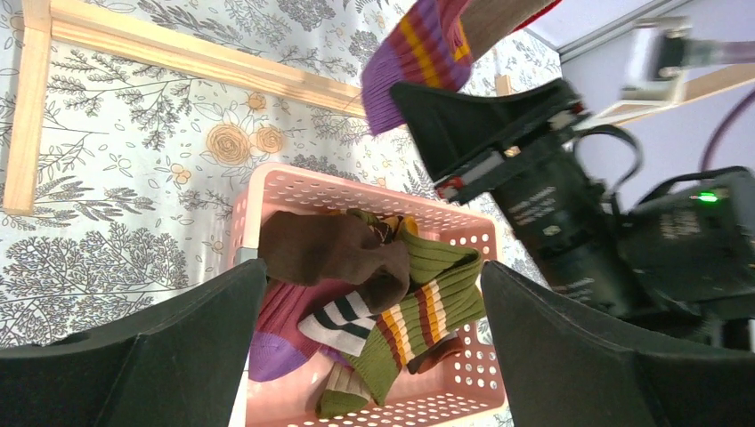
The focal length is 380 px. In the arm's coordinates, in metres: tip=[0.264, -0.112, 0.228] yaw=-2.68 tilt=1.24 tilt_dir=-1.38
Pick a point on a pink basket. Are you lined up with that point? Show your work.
Pink basket: at (449, 395)
Going straight down, the gripper lands at: (213, 295)
Gap right in the image ≈ 0.262 m
Gap up in the image ≈ -0.100 m
Image right, in the arm's axes = (cos(yaw), sin(yaw)) = (cos(-2.68), sin(-2.68)) = (-0.895, -0.445)
Image up, in the arm's axes = (-sin(yaw), cos(yaw)) = (0.445, -0.895)
Move = gap right * image right + gap up * image up = 0.262 * (-0.895, -0.445) + (-0.100) * (0.445, -0.895) = (-0.279, -0.027) m
Target = tip + move = (0.264, -0.112) + (-0.279, -0.027) = (-0.015, -0.139) m
Distance to move = sqrt((-0.279)^2 + (-0.027)^2) = 0.280 m
Lined up (within 0.02 m)? 0.280 >= 0.02, so no
